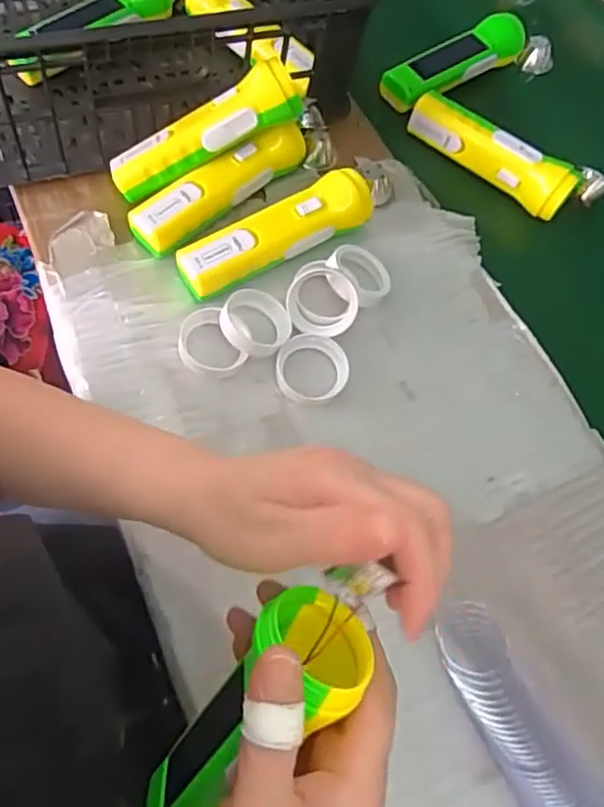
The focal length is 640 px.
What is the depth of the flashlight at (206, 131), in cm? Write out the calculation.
Edge pixels: (121, 196), (294, 79)
True size ≈ 17.2 cm
Size in the image = √((294 - 121)² + (196 - 79)²) = 209 px
Depth = focal length · true size / size in the image = 640 · 17.2 / 209 = 52.7 cm
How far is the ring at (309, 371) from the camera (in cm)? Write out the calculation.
Edge pixels: (274, 369), (350, 369)
True size ≈ 5.7 cm
Size in the image = 350 - 274 = 76 px
Depth = focal length · true size / size in the image = 640 · 5.7 / 76 = 48.0 cm
